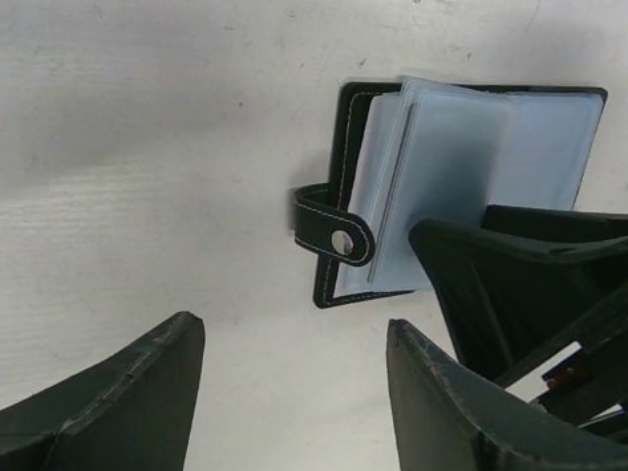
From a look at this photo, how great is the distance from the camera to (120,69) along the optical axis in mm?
189

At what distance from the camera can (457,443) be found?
74 millimetres

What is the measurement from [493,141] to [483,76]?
29 mm

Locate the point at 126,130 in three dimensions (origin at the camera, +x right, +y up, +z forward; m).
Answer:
(-0.064, 0.036, 0.198)

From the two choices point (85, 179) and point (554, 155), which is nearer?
point (85, 179)

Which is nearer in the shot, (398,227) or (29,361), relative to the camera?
(29,361)

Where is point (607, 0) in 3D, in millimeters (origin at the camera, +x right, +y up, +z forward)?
(140, 112, 278)

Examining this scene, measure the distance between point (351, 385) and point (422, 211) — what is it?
10.6cm

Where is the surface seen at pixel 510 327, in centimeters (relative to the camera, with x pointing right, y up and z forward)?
(7.5, -3.5, 21.8)

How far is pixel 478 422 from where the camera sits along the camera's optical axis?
7.8 cm

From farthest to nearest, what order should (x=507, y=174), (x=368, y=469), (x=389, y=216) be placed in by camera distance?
(x=368, y=469) > (x=507, y=174) > (x=389, y=216)

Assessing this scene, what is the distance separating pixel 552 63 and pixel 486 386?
9.03 inches

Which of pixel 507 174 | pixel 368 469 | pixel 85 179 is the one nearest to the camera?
pixel 85 179

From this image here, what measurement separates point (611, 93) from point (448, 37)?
121 millimetres

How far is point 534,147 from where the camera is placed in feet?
0.934

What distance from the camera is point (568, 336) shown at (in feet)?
0.604

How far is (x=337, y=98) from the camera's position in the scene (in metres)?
0.231

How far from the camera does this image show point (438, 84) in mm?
244

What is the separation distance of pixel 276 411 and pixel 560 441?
0.236m

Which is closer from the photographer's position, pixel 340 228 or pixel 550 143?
pixel 340 228

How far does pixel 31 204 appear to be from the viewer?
0.633 feet

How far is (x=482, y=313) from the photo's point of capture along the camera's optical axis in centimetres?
22.8

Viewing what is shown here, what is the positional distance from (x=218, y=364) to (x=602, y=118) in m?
0.240
